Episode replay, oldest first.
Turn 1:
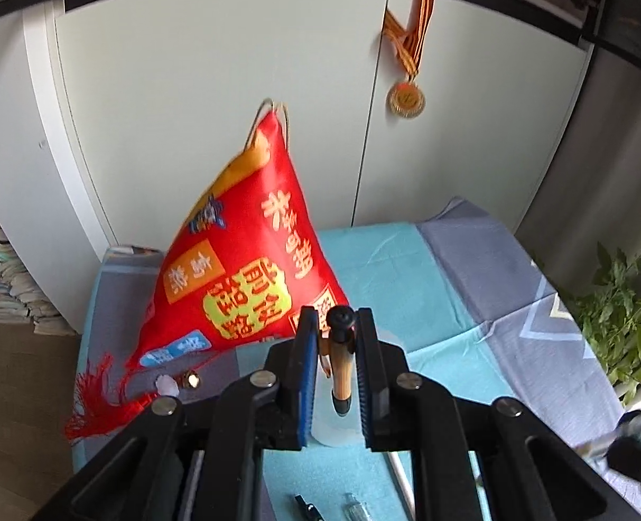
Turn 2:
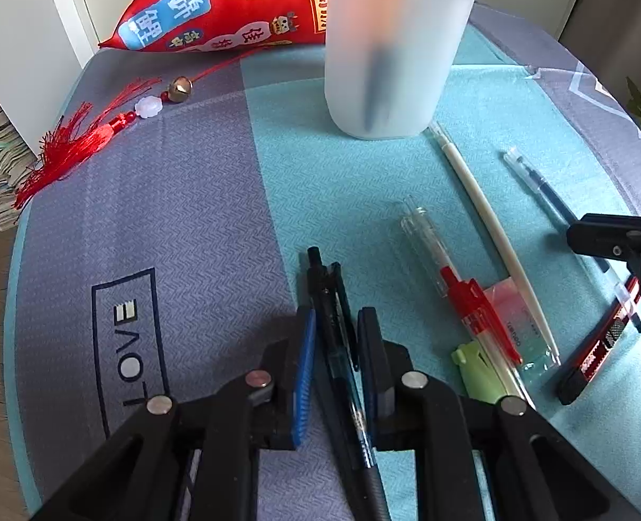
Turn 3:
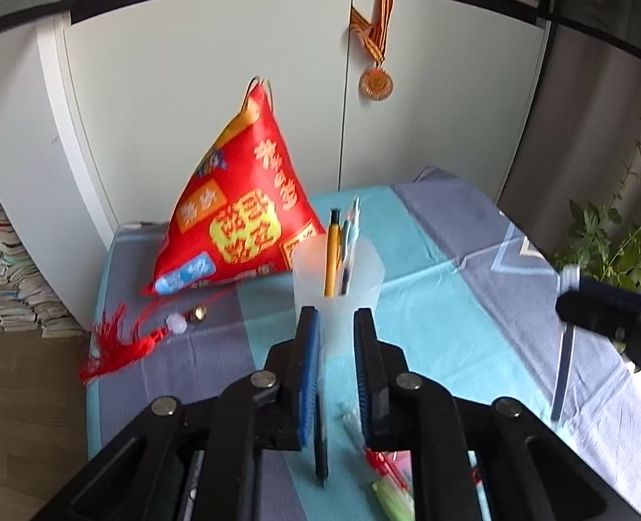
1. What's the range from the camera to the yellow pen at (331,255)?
It's about 26.3 cm away.
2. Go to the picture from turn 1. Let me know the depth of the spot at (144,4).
Somewhere near 29.5 cm.
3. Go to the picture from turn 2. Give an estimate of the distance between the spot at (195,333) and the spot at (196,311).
My estimate is 1.0 cm.
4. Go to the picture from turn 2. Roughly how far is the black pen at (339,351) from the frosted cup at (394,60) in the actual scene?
approx 13.0 cm
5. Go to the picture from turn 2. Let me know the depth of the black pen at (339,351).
Roughly 12.3 cm from the viewpoint.
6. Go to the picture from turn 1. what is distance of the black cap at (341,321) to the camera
Roughly 11.4 cm from the viewpoint.
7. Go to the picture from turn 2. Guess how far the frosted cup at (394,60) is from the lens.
Roughly 12.6 cm from the viewpoint.
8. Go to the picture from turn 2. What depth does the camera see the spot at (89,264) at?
It's 14.1 cm away.
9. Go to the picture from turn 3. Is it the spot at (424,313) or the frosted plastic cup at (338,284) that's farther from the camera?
The spot at (424,313) is the farther one.
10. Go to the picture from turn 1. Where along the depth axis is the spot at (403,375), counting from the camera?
Maybe 8.2 cm.
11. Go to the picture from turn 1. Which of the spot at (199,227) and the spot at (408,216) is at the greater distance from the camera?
The farther one is the spot at (408,216).
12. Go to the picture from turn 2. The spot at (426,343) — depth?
It's about 12.9 cm away.
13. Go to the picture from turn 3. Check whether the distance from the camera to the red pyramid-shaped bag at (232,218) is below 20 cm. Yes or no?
No.
